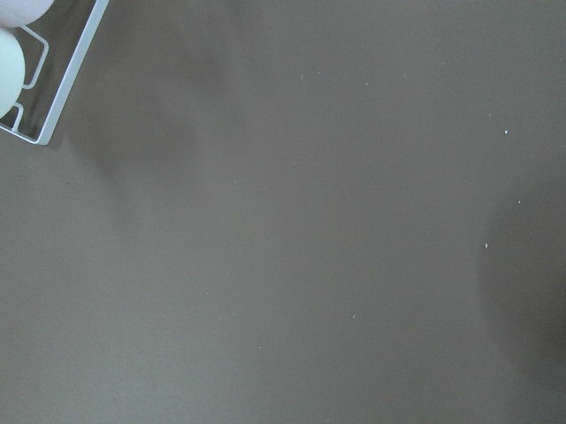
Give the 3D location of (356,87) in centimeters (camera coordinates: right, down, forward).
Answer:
(6.3, -10.9, 35.2)

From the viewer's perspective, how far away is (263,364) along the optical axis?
37.3 cm

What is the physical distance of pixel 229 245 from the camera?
368 millimetres

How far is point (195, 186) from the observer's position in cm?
36.6

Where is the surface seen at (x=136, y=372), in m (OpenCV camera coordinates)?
(-0.136, 0.146, 0.380)

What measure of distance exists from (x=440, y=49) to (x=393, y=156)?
0.098m

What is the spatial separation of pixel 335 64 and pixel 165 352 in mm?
298

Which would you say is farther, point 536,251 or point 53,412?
point 53,412

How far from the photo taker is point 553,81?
0.342m

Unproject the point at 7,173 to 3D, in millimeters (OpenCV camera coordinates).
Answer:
(-253, -38, 376)

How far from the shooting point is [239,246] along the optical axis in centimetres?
36.7

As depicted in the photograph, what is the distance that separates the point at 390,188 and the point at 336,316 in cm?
12.3

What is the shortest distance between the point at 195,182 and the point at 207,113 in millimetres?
62

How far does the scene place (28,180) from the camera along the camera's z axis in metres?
0.375

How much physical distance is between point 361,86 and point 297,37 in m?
0.069

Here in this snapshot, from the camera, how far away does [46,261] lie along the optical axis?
0.379 meters

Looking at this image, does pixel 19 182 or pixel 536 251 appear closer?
pixel 536 251

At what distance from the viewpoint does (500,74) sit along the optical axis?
1.130 feet

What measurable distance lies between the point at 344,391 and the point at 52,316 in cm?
27.7

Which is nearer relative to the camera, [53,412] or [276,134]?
[276,134]

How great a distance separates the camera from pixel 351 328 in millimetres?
366
